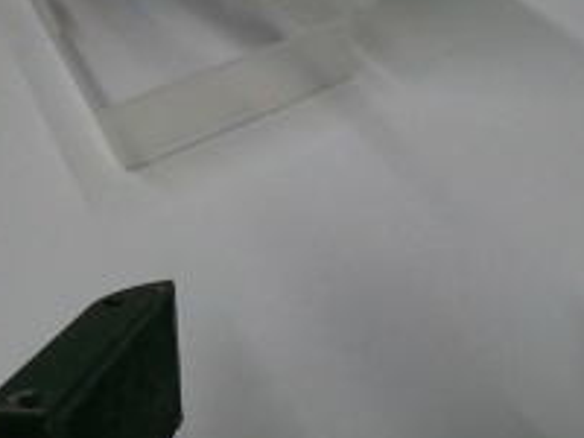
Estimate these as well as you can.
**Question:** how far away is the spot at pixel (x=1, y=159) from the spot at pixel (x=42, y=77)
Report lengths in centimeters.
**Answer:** approx 3 centimeters

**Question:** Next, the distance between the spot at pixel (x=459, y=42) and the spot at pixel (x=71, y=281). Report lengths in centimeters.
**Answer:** Close to 13 centimeters.

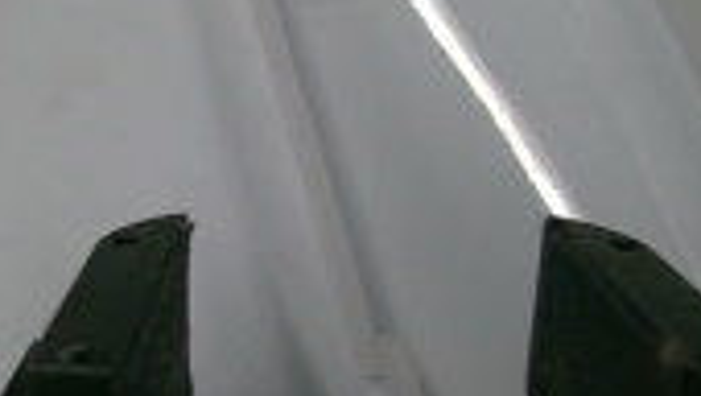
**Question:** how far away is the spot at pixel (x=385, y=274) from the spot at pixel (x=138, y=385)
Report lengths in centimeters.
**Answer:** approx 7 centimeters

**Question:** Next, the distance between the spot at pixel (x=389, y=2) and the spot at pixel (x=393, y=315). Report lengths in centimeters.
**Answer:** Close to 6 centimeters.

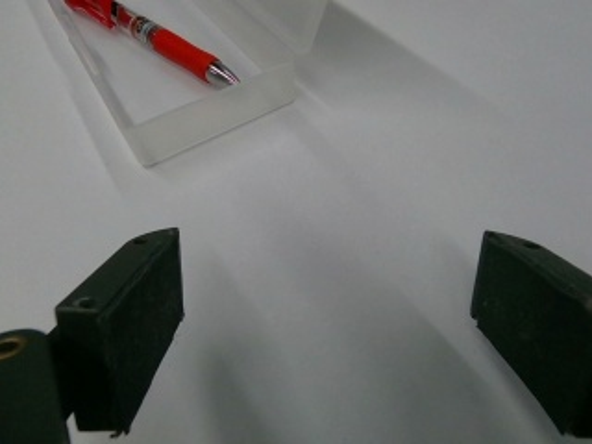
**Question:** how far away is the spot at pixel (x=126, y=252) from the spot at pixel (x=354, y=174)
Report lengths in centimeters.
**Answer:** approx 9 centimeters

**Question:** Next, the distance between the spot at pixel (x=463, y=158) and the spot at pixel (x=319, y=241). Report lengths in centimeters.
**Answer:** Close to 6 centimeters.

